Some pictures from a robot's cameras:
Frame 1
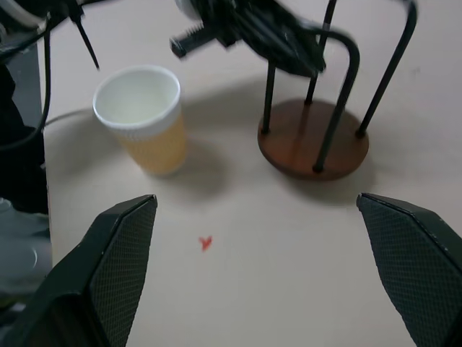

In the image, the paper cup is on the left.
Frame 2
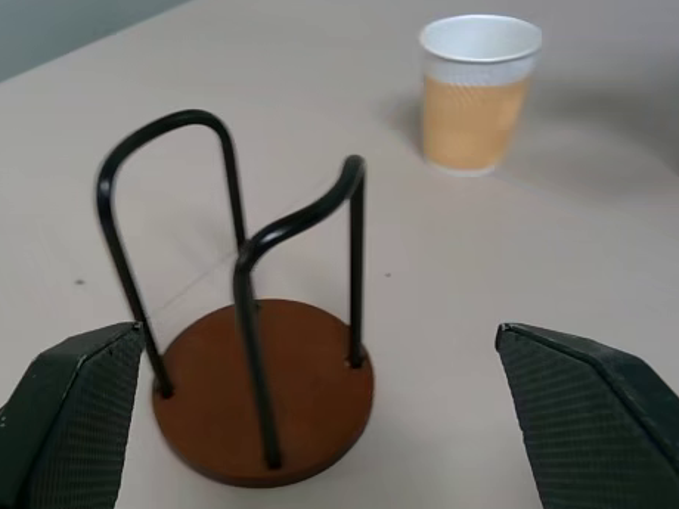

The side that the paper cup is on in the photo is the right.
